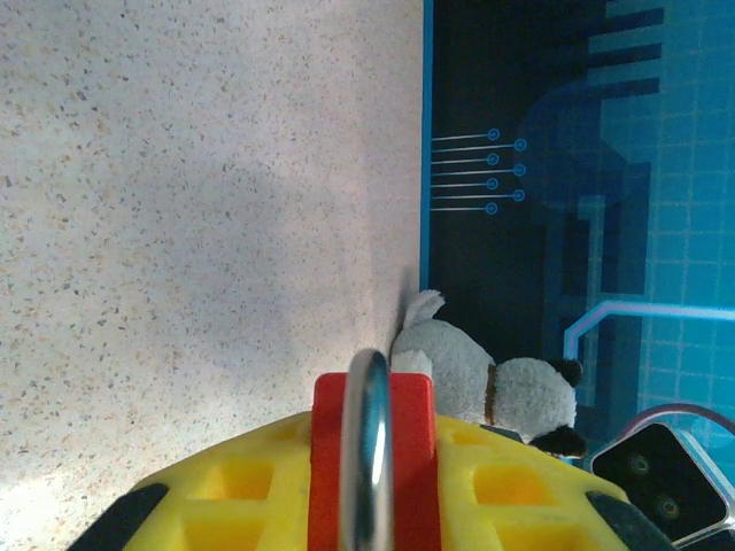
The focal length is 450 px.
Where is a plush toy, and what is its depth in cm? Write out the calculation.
Pixel: (524, 396)
Edge pixels: (399, 333), (574, 420)
Size in the image = √((574 − 399)² + (420 − 333)²) = 195 px
Actual size ≈ 22.7 cm
Distance from the camera = focal length × actual size / size in the image = 450 × 22.7 / 195 = 52.4 cm
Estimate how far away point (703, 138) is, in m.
0.554
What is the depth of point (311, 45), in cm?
39.0
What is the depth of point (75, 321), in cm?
21.9
